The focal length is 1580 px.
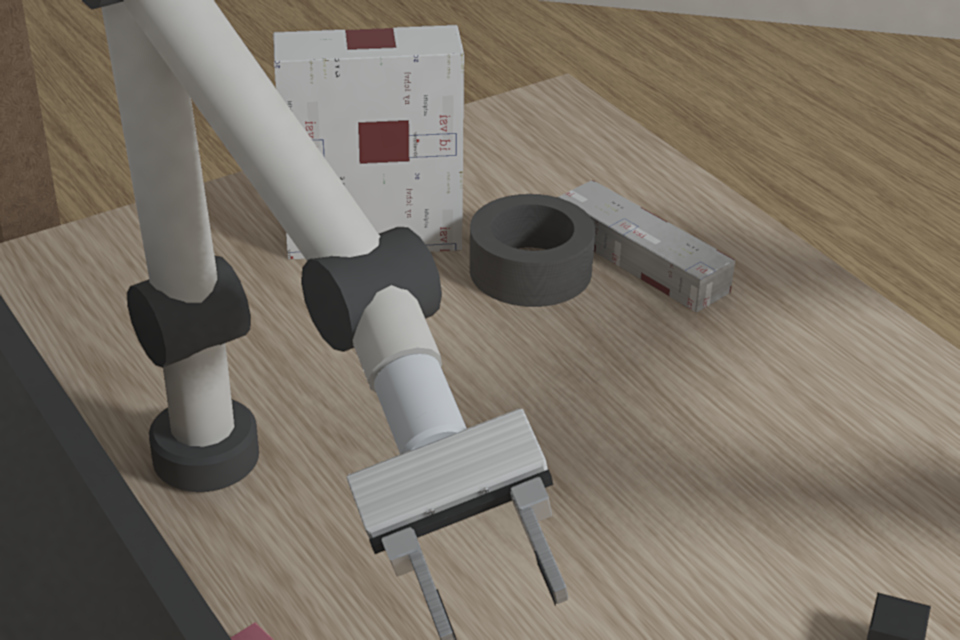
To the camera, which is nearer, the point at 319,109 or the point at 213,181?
the point at 319,109

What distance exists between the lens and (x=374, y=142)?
1397mm

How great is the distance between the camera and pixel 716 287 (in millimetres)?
1406

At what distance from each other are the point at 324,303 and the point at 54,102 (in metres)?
2.462

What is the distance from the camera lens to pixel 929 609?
42.23 inches

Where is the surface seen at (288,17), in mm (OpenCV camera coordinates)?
(-440, -695, 3631)

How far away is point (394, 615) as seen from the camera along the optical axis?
3.648 ft

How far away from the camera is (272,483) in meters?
1.219

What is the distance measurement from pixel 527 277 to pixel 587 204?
0.126m

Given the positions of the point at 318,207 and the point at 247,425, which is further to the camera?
the point at 247,425

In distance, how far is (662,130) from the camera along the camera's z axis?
3241 mm

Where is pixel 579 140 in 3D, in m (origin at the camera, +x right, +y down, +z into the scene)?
(0.103, -0.186, 1.642)

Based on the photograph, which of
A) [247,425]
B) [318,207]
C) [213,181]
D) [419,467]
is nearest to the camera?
[419,467]

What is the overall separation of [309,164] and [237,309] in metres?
0.181

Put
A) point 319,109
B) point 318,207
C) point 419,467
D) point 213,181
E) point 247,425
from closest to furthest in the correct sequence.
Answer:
point 419,467
point 318,207
point 247,425
point 319,109
point 213,181

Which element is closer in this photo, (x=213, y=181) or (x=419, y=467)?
(x=419, y=467)

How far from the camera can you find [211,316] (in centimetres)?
112.9

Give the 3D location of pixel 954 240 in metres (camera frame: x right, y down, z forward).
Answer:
(0.880, -0.147, 2.931)

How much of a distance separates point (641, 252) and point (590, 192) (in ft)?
0.320

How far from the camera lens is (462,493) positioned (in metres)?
0.920

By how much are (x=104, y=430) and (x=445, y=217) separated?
14.77 inches

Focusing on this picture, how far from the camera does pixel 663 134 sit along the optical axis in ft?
10.591

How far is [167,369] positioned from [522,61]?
241.0cm
